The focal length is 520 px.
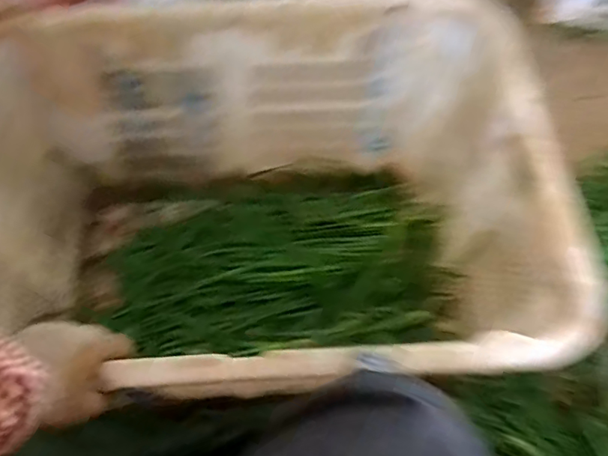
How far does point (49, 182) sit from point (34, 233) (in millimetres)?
79

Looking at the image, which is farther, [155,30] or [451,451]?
[155,30]

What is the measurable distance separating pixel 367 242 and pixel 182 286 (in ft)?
0.930

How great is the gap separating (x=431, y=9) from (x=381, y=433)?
20.42 inches

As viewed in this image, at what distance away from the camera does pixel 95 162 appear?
818 mm

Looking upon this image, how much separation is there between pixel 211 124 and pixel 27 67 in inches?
11.08

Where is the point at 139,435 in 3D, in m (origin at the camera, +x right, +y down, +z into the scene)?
(-0.212, 0.267, 0.652)

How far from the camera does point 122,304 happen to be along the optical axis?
0.773 m

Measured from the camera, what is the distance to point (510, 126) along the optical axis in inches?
24.42

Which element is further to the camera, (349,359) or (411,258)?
(411,258)

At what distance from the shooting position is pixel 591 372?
27.52 inches

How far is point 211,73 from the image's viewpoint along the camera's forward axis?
74.9 cm

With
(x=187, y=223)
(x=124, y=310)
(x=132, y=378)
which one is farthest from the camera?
(x=187, y=223)

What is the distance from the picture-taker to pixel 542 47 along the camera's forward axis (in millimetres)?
1101

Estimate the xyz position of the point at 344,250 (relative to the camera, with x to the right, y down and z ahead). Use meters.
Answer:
(0.058, 0.034, 0.784)

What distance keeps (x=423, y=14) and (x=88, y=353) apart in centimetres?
54.9

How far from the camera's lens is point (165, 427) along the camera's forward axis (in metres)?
0.662

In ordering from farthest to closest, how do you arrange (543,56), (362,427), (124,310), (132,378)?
(543,56), (124,310), (132,378), (362,427)

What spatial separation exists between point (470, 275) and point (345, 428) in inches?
16.22

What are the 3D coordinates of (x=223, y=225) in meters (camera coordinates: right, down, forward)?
(-0.132, -0.003, 0.840)

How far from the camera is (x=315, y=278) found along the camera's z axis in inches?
30.44

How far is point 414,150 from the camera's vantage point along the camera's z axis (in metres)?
0.857

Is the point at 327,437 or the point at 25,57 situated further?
the point at 25,57
